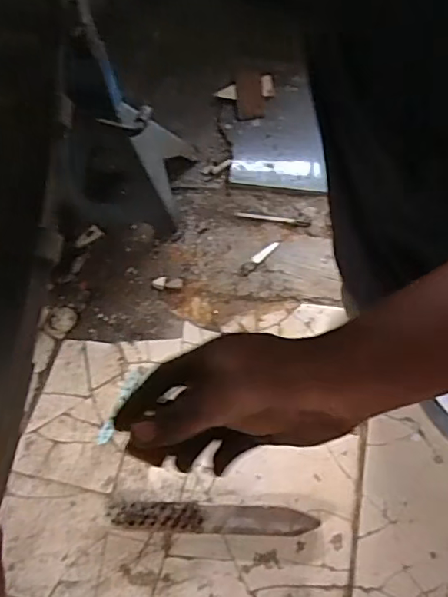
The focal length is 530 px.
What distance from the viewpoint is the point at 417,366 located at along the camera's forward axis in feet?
0.971

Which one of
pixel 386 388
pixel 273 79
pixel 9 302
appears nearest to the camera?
pixel 386 388

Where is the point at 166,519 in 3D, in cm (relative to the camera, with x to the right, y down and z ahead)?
(-6.0, 22.9, 55.5)

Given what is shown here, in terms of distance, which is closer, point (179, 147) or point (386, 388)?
point (386, 388)

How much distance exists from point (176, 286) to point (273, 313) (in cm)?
14.1

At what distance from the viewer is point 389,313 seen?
298 mm

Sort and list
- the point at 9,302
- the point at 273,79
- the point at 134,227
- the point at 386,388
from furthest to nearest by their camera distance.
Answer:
the point at 273,79, the point at 134,227, the point at 9,302, the point at 386,388

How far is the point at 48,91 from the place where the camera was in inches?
18.21

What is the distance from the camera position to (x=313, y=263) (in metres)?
0.731

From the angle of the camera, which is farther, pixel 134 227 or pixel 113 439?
pixel 134 227

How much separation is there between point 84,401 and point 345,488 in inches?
12.63

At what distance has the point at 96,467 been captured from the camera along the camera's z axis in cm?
61.0

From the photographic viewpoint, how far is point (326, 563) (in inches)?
21.33

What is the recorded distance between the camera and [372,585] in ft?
1.730

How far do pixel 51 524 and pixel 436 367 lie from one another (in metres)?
0.467

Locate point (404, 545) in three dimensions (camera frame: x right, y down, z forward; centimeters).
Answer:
(18.4, 25.1, 54.2)

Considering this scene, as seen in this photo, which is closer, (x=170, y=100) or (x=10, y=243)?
(x=10, y=243)

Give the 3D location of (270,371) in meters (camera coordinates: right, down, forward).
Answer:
(0.027, 0.042, 0.307)

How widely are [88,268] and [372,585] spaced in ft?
1.732

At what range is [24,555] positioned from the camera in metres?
0.570

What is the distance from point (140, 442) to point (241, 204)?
20.78 inches

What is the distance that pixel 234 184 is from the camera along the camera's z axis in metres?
0.810

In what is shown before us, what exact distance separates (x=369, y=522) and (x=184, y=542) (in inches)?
7.67
